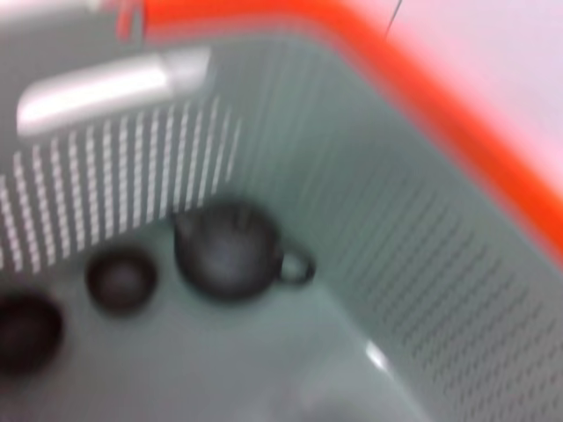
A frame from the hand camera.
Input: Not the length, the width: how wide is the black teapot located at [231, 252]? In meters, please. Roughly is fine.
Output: Maybe 0.08 meters.
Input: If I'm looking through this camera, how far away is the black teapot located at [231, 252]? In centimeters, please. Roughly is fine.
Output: It's roughly 36 centimeters from the lens.
